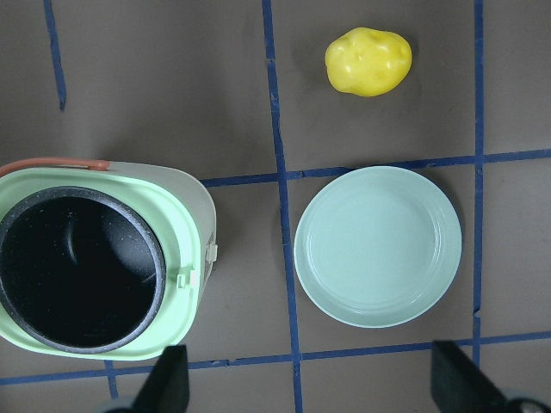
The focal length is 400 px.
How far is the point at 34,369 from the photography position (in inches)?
20.60

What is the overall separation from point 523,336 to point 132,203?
20.36 inches

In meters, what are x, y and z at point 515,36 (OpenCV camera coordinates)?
(0.269, -0.192, 0.454)

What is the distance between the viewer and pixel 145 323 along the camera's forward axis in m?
0.313

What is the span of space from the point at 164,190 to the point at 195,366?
31.0cm

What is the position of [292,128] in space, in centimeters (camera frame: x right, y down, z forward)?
(1.4, -8.9, 47.1)

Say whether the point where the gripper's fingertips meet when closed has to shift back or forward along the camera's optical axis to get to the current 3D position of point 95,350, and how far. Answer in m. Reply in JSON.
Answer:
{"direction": "forward", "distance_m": 0.159}

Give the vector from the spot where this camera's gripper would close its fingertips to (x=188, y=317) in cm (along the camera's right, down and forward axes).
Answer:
(-8.7, 3.4, 17.0)

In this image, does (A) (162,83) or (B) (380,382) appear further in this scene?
(B) (380,382)

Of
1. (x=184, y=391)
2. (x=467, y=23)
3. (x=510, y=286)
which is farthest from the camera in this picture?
(x=510, y=286)

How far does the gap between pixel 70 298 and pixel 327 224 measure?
0.284 m

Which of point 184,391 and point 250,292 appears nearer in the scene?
point 184,391

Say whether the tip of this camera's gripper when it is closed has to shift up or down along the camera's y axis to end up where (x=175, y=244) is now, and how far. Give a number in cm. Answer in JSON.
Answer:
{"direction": "up", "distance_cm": 2.8}

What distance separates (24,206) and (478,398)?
1.042 ft

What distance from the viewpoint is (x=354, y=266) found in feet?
1.619

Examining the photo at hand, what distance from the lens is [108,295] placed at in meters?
0.407

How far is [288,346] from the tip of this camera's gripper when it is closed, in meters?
0.385

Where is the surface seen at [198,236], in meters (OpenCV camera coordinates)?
(-0.067, 0.026, 0.325)

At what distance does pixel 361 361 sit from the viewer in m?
0.528

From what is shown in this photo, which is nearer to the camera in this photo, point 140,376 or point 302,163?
point 302,163

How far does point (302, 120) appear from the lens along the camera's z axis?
0.469 meters

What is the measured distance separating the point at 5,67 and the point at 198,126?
23.0 cm

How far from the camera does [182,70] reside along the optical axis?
0.458 meters

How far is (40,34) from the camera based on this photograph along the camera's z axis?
1.473 ft

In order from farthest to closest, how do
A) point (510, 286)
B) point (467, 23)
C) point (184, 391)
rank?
1. point (510, 286)
2. point (467, 23)
3. point (184, 391)

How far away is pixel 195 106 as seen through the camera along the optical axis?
46.5 cm

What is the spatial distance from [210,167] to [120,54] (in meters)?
0.163
